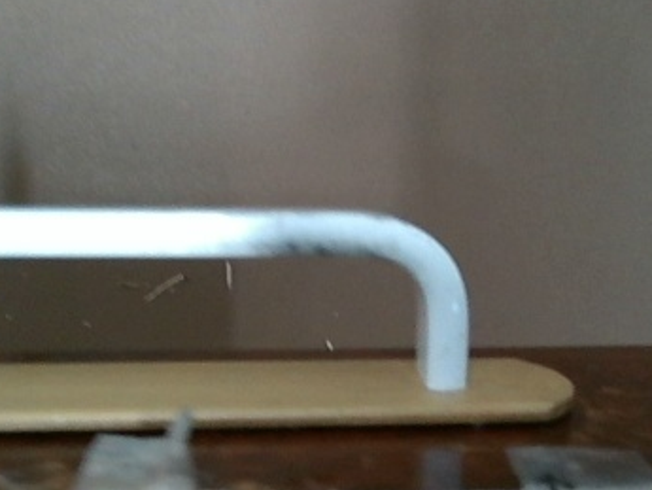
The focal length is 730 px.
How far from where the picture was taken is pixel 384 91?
26.4cm

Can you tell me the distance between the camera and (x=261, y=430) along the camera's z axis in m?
0.12

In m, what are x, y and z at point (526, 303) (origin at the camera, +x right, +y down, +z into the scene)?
(0.078, 0.023, 0.281)

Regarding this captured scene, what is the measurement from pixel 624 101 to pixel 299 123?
11.9 cm

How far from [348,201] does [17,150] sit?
0.12 metres

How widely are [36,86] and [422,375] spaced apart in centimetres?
19.4

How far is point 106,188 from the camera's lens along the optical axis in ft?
0.88

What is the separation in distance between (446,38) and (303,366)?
16.5 centimetres

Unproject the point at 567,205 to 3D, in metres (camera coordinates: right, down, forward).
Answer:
(0.091, -0.015, 0.273)

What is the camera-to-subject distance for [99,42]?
26.0cm

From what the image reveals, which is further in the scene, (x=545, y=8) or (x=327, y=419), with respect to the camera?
(x=545, y=8)

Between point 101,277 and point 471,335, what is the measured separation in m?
0.14

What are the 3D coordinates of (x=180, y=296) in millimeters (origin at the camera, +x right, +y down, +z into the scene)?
(-54, 20, 278)

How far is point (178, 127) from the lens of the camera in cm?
26.5

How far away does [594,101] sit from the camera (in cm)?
26.6

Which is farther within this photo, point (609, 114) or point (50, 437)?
point (609, 114)

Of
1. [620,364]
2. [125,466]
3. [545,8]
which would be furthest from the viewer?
[545,8]

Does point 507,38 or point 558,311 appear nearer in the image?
point 507,38

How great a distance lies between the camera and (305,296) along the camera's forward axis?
279 mm

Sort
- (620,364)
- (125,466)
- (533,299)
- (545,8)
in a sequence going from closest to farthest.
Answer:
(125,466), (620,364), (545,8), (533,299)

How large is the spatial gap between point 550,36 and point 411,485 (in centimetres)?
20.4

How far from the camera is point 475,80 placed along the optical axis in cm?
26.3

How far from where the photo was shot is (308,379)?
0.13 metres
